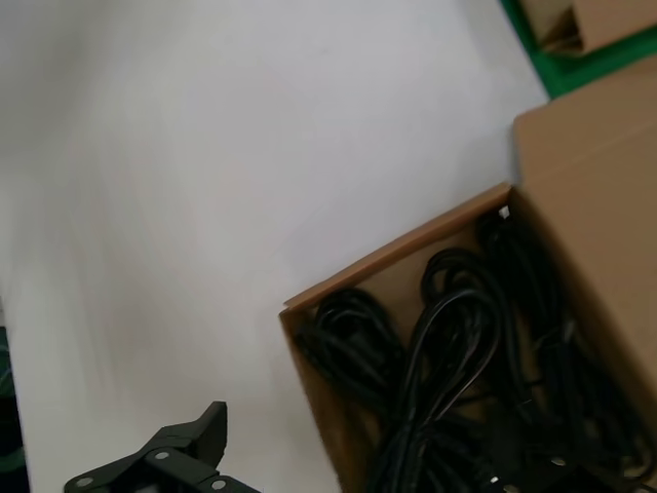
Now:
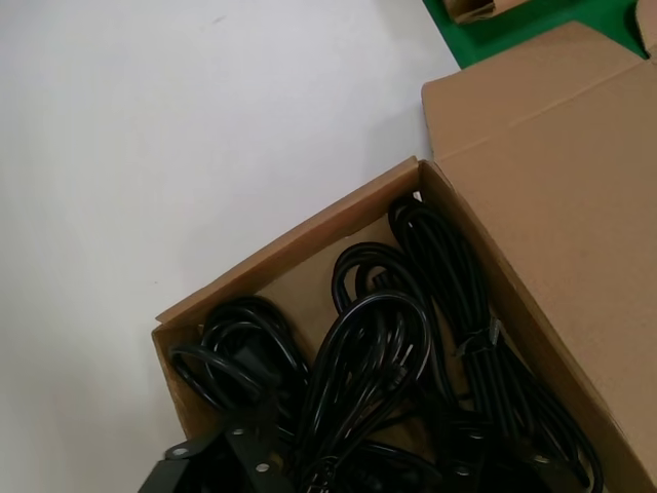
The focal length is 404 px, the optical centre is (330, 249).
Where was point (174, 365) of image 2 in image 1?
[297, 342]
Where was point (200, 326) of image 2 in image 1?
[313, 310]
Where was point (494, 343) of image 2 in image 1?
[566, 341]
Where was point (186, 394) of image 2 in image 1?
[305, 365]
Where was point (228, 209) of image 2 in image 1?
[333, 213]
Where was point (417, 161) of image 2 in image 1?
[507, 186]
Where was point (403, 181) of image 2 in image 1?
[493, 201]
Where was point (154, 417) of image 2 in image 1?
[269, 382]
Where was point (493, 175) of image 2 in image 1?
[575, 198]
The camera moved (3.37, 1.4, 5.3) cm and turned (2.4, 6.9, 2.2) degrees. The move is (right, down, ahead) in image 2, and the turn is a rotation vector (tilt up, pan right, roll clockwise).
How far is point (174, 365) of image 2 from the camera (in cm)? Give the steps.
In image 1: (297, 342)
Lens distortion: small
Without the rotation = (297, 342) rotated by (-2.4, -6.9, -2.2) degrees = (251, 364)
Shift in x = 251 - 174 = 77 px
Pixels from centre = 251 - 330 = -79 px
Depth = (focal length · move right - pixels from centre · move ahead) / shift = (404 · 3.37 - (-79) · 5.3) / 77 = (1361.48 - (-418.7)) / 77 = 1780.18 / 77 = 23.1 cm
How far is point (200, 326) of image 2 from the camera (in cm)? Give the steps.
In image 1: (313, 310)
Lens distortion: small
Without the rotation = (313, 310) rotated by (-2.4, -6.9, -2.2) degrees = (266, 330)
Shift in x = 266 - 200 = 66 px
Pixels from centre = 266 - 330 = -64 px
Depth = (focal length · move right - pixels from centre · move ahead) / shift = (404 · 3.37 - (-64) · 5.3) / 66 = (1361.48 - (-339.2)) / 66 = 1700.68 / 66 = 25.8 cm
